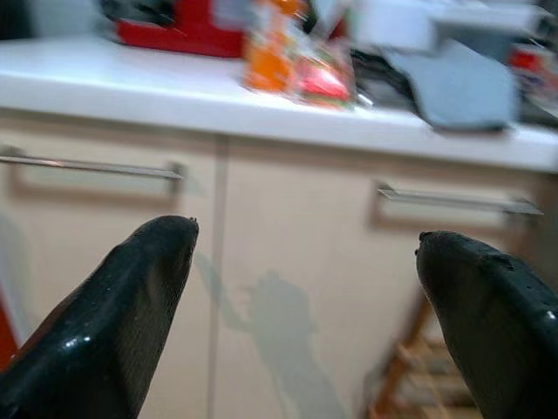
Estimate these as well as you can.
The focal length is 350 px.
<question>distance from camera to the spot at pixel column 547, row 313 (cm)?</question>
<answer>It's roughly 6.0 cm from the lens.</answer>
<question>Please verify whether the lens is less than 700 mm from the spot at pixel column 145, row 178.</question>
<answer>Yes.</answer>
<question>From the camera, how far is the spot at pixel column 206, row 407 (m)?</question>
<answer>0.672 m.</answer>
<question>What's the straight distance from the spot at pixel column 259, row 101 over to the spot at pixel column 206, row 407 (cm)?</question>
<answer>The distance is about 58.9 cm.</answer>
